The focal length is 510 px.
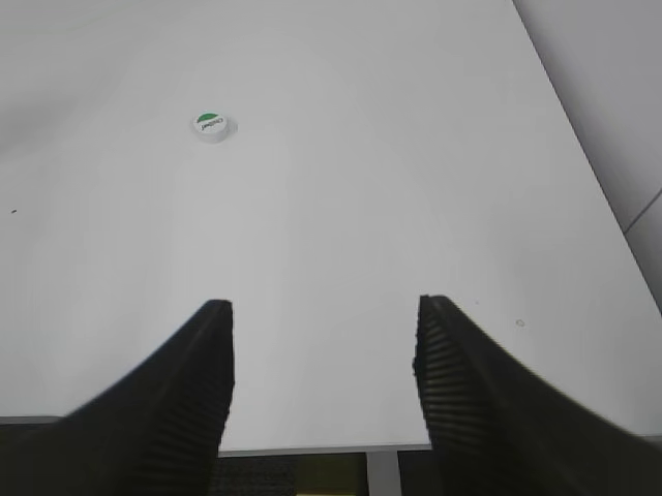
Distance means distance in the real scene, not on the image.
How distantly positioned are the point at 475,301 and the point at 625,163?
239 mm

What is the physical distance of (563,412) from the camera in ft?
0.242

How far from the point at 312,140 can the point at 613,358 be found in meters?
0.305

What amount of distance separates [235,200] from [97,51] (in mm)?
246

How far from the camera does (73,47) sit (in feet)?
1.726

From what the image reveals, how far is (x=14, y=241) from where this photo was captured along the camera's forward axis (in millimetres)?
387

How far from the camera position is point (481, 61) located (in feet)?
1.874

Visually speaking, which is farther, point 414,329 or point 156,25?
point 156,25

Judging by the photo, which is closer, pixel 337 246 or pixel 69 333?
pixel 69 333

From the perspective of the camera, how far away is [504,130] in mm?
507

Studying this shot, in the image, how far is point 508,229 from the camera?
434mm

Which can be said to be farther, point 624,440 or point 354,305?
point 354,305

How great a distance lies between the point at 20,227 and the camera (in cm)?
39.5

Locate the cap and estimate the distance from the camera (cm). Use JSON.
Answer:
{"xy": [214, 124], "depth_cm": 47.0}

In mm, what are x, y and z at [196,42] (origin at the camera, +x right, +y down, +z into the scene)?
(-148, -200, 548)

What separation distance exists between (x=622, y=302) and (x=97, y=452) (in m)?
0.424

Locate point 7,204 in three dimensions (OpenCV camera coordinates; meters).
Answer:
(-0.259, -0.020, 0.406)

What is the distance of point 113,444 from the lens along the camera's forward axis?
6.6 centimetres
